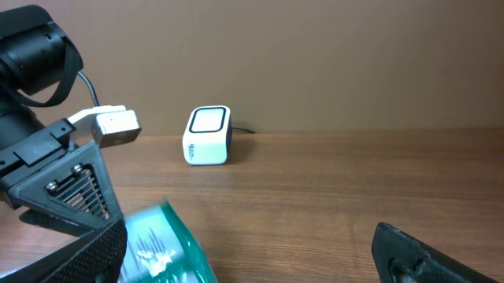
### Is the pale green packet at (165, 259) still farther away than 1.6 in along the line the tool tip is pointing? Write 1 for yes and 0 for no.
1

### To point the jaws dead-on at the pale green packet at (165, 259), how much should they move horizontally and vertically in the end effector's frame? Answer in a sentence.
The sideways and vertical offset from the gripper's axis to the pale green packet at (165, 259) is 8 cm left and 13 cm down.

